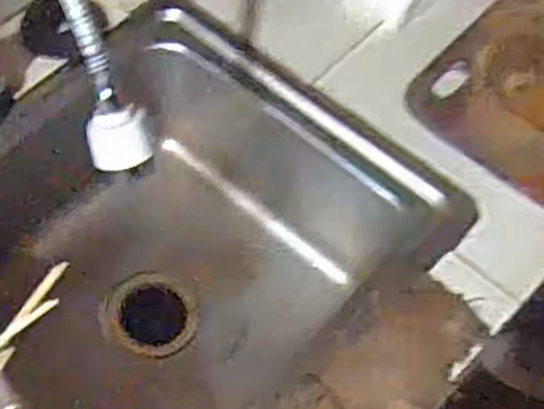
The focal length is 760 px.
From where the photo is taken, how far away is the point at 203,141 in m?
0.926

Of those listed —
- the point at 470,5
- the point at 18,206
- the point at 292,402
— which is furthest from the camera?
the point at 470,5

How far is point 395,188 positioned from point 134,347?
0.325m

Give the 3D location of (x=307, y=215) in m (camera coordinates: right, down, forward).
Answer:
(0.039, 0.014, 0.875)

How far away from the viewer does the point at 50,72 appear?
812mm

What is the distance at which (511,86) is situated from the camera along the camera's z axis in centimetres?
82.2

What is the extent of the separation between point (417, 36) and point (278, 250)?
0.275m

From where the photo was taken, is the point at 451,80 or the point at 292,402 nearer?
the point at 292,402

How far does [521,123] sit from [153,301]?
1.398 ft

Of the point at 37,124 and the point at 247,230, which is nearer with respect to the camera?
the point at 37,124

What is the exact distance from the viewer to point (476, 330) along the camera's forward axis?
2.238 ft

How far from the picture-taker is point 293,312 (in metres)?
0.859

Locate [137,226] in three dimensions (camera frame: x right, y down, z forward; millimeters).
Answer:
(-158, 27, 879)

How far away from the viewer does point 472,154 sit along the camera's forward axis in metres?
0.785

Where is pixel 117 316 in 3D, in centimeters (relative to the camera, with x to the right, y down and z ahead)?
(-17.2, 12.5, 82.6)

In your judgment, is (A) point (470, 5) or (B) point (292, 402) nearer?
(B) point (292, 402)

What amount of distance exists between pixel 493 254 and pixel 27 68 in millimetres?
501

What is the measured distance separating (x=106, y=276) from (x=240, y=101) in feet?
0.836

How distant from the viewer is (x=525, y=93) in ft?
2.687

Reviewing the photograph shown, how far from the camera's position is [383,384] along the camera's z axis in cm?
64.2

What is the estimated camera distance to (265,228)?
35.47 inches

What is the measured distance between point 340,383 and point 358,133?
0.275m

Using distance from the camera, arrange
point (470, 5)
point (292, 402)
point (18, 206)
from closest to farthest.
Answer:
point (292, 402) < point (18, 206) < point (470, 5)
